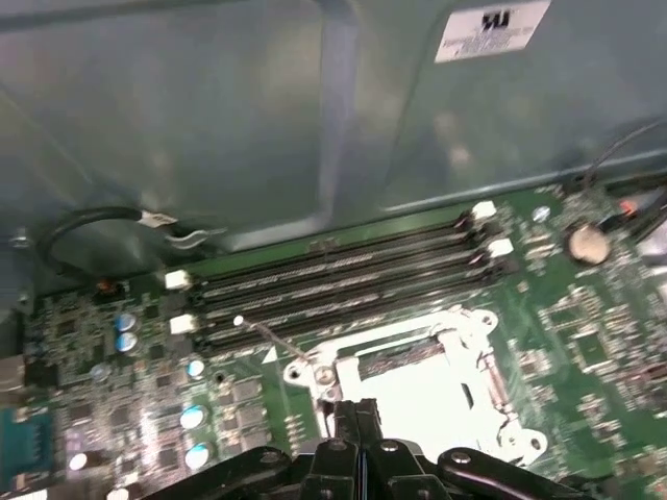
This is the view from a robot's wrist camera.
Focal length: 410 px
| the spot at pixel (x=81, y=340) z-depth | 185 millimetres |
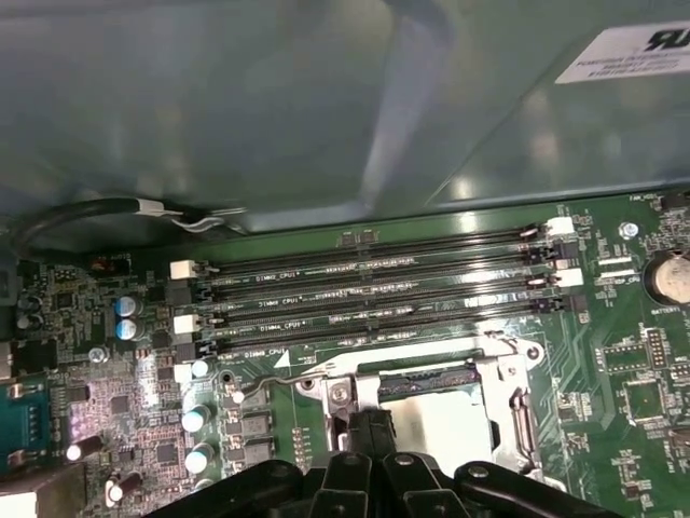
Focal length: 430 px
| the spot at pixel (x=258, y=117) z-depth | 91 millimetres |
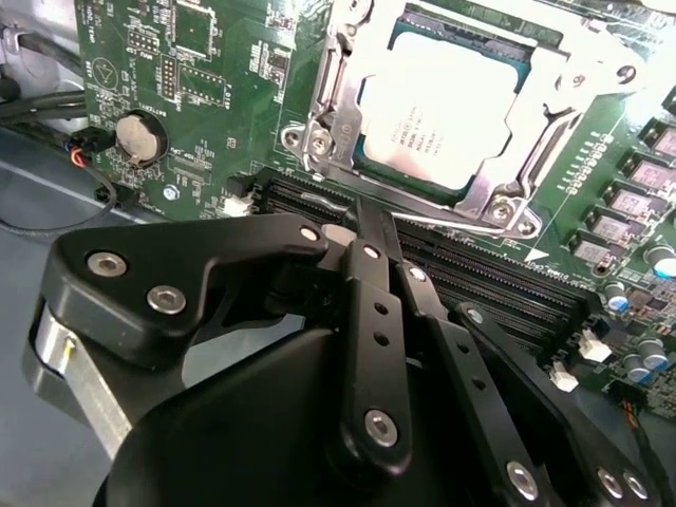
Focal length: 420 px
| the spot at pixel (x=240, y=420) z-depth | 64 millimetres |
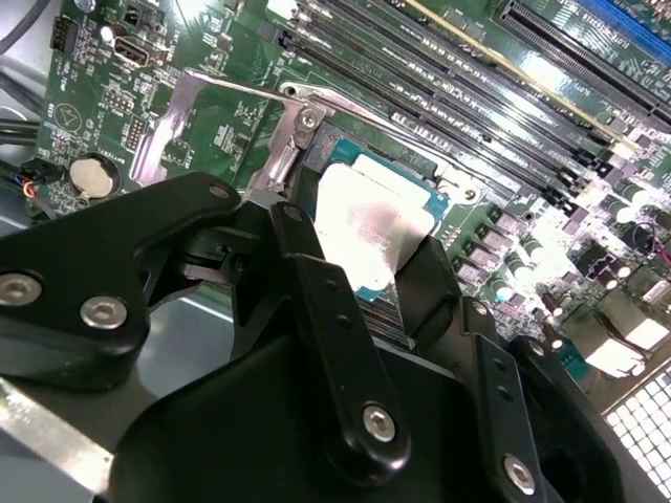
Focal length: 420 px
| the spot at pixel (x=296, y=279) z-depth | 88 millimetres |
